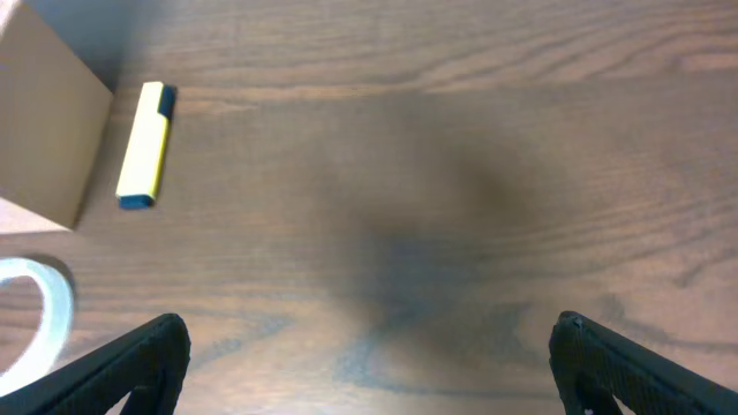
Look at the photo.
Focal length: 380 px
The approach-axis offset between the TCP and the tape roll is 10 cm.
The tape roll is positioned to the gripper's left.
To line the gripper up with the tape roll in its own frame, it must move 13 cm down.
